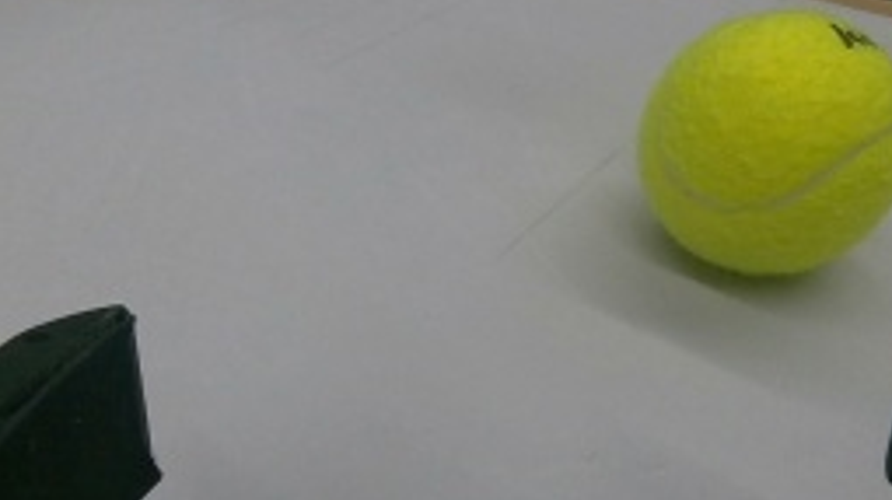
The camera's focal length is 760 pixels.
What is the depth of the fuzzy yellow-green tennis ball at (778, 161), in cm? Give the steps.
Actual span ≈ 6.2 cm
Opposite edges: (778, 12), (778, 274)
Span in the image = 274 − 12 = 262 px
Distance = focal length × actual span ÷ span in the image = 760 × 6.2 ÷ 262 = 18.0 cm
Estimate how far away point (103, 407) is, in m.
0.078
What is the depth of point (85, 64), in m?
0.289
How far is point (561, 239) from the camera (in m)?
0.220
